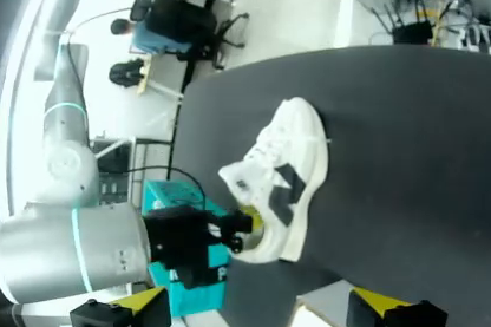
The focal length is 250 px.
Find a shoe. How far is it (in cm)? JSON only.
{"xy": [276, 180], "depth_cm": 37.9}
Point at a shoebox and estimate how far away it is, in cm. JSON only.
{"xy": [161, 194], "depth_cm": 69.4}
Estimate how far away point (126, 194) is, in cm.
266.8
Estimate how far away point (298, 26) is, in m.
1.45
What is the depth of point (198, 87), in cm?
87.1
